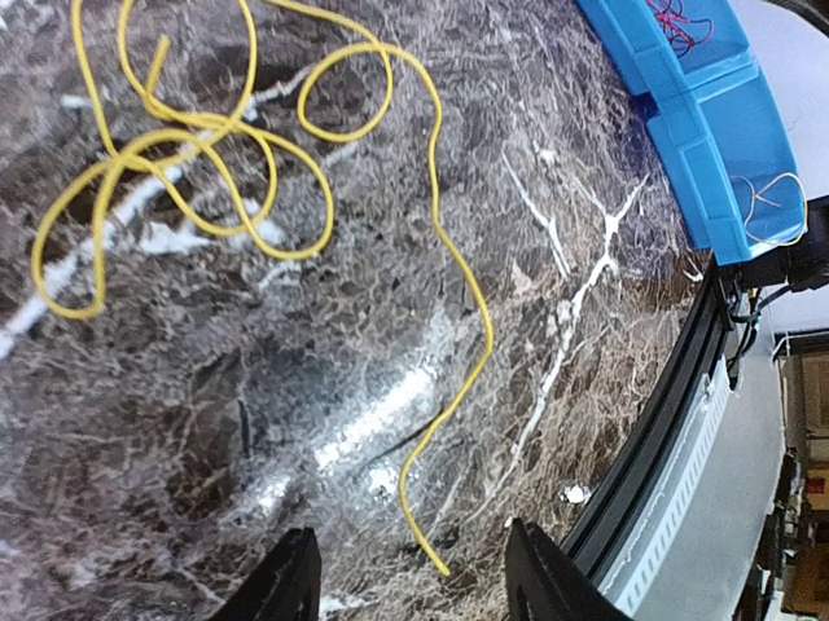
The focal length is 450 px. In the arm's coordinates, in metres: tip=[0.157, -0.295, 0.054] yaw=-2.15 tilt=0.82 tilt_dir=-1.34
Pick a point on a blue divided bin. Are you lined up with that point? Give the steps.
Blue divided bin: at (631, 35)
Where the gripper would land if it went straight down: (324, 502)
Offset right in the image ≈ 0.231 m
Offset up in the image ≈ 0.293 m
Image right, in the arm's axes = (cos(yaw), sin(yaw)) = (cos(-2.15), sin(-2.15)) = (-0.547, -0.837)
Image up, in the arm's axes = (-sin(yaw), cos(yaw)) = (0.837, -0.547)
Move = offset right * image right + offset up * image up = 0.231 * (-0.547, -0.837) + 0.293 * (0.837, -0.547) = (0.119, -0.354) m
Goal = tip + move = (0.157, -0.295) + (0.119, -0.354) = (0.276, -0.649) m
Length of the move = sqrt(0.119^2 + (-0.354)^2) = 0.373 m
Lined up (within 0.02 m)? 0.373 >= 0.02, so no
